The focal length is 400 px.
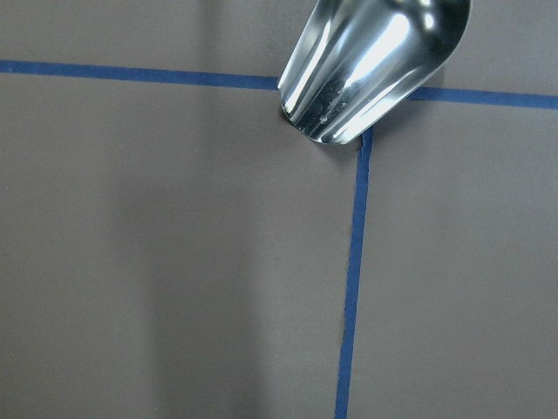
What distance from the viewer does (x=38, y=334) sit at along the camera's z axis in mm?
341

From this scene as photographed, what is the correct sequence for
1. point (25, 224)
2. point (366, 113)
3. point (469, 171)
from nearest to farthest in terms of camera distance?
point (366, 113) → point (469, 171) → point (25, 224)

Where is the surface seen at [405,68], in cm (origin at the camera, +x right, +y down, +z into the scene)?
(8.7, -9.7, 28.1)

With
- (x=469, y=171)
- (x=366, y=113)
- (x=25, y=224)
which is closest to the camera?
(x=366, y=113)

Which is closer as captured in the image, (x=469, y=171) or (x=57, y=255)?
(x=469, y=171)

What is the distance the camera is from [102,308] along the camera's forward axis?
33.6 centimetres

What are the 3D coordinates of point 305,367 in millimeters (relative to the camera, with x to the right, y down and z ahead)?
(21, 130, 331)

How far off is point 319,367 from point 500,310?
0.496 feet

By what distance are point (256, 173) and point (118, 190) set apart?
0.114 meters

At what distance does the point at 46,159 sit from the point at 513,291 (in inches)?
15.24

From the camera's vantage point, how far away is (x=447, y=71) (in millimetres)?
303

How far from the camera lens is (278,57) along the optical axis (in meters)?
0.311

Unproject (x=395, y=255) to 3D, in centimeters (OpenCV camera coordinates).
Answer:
(9.1, 3.7, 31.9)

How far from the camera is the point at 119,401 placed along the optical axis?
0.342m

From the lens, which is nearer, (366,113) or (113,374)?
(366,113)

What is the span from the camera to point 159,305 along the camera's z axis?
0.333 metres

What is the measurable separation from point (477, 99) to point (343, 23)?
117mm

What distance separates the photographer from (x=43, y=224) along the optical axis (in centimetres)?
33.2

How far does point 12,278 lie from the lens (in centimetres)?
33.8

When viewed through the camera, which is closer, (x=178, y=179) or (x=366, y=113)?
(x=366, y=113)

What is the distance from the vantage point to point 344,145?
313mm

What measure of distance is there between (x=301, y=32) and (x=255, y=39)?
0.115ft

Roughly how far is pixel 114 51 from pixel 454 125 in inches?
10.63
